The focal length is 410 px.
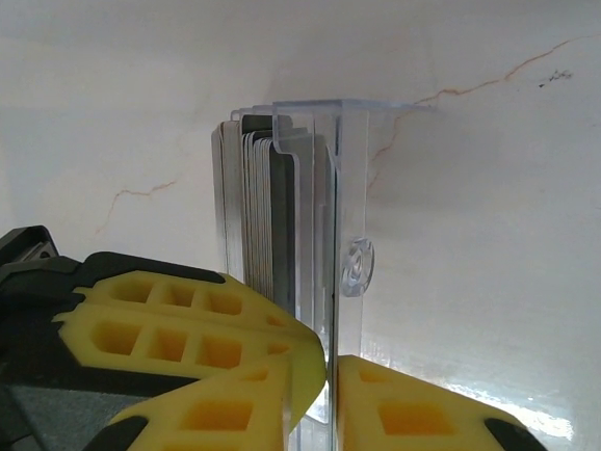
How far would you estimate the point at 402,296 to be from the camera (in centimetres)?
21.1

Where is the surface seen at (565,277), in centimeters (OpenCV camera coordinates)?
(11.2, 2.2, 16.9)

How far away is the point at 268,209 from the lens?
0.119 m

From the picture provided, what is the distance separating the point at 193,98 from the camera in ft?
0.846

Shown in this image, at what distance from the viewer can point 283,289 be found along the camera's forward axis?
0.133 metres

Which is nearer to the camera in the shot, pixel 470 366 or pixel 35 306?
pixel 35 306

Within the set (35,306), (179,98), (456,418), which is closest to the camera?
(456,418)

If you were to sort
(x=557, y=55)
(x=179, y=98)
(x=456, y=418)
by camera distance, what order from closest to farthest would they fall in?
1. (x=456, y=418)
2. (x=557, y=55)
3. (x=179, y=98)

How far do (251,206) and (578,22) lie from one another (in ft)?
0.458

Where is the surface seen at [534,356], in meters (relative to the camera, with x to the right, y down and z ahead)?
(0.107, 0.060, 0.182)

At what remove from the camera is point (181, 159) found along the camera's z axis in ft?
0.907

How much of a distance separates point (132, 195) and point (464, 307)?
0.246 metres

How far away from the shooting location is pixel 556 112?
0.518 feet

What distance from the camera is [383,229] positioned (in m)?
0.209

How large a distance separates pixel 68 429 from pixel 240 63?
0.666 ft

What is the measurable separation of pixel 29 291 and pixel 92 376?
1.25 inches

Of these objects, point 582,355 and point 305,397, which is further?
point 582,355

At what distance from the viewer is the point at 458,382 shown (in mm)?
205

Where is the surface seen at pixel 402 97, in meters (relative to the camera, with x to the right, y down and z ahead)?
(0.048, -0.060, 0.189)

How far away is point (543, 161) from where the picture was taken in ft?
0.538

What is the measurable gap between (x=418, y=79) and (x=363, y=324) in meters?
0.131

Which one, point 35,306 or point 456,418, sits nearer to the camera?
point 456,418

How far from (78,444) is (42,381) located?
16 millimetres
